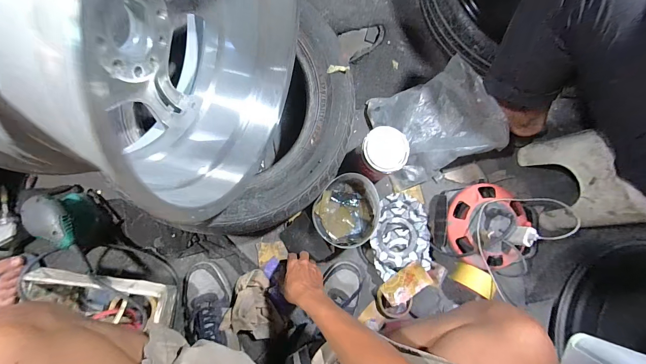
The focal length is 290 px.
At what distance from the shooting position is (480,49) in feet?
2.38

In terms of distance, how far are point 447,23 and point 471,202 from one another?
454 millimetres

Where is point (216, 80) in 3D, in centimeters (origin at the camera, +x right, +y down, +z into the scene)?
(-21.8, -20.7, 59.3)

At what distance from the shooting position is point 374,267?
721mm

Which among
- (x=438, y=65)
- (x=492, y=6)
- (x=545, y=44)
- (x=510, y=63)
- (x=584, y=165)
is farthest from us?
(x=438, y=65)

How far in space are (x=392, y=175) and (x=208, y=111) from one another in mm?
459

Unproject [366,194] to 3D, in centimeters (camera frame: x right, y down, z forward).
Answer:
(10.5, 3.0, 70.8)

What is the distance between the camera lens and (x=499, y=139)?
0.68 metres

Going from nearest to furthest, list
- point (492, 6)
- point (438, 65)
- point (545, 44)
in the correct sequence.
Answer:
point (545, 44) < point (492, 6) < point (438, 65)

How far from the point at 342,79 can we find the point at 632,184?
0.59 meters

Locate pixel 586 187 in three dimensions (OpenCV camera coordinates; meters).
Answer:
(0.586, 0.013, 0.648)

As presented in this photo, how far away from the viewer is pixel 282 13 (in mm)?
542

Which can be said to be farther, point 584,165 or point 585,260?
point 585,260

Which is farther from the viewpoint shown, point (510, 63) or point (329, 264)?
point (329, 264)

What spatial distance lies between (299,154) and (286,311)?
0.37m

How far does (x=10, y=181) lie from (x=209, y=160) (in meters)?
0.48

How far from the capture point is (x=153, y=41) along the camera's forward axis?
45.0cm

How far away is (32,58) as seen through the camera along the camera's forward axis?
10.97 inches

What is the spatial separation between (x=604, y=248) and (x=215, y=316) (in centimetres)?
96.1

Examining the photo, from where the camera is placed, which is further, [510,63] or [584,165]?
[584,165]

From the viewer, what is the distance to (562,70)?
0.56m

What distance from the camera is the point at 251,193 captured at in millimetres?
560

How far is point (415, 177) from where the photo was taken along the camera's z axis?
2.429 ft
